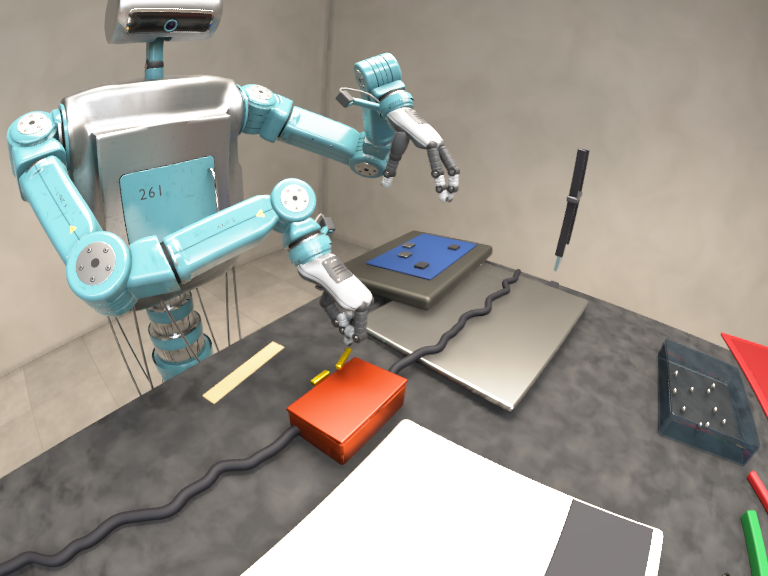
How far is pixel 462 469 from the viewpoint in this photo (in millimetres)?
418

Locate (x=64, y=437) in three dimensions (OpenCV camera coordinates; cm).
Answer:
(-138.9, 65.0, 105.1)

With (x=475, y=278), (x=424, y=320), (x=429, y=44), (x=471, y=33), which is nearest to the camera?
(x=424, y=320)

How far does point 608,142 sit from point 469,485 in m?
2.036

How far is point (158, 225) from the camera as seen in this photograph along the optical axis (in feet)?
1.870

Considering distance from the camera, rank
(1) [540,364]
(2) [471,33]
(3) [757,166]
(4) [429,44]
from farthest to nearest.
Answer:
(4) [429,44] > (2) [471,33] > (3) [757,166] > (1) [540,364]

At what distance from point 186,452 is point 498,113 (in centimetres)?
227.2

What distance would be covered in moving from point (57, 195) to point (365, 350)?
0.572m

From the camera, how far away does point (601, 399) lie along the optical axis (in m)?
0.558

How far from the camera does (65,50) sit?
1.041m

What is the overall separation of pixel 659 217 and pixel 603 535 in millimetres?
1999

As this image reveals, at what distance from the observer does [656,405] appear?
53.3 centimetres

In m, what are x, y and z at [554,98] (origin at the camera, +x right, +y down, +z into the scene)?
(0.994, -1.104, 1.760)

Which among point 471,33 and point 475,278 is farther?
point 471,33

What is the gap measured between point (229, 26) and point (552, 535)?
8.908 ft

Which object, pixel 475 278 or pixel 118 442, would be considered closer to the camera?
pixel 118 442

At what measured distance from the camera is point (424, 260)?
0.905m

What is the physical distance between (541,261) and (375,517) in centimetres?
215.2

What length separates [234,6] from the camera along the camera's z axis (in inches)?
67.55

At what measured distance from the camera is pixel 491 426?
1.676ft

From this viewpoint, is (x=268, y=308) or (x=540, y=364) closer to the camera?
(x=540, y=364)

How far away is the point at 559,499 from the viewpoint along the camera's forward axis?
1.210ft

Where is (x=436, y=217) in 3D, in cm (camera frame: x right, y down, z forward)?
(37.4, -50.2, 253.8)
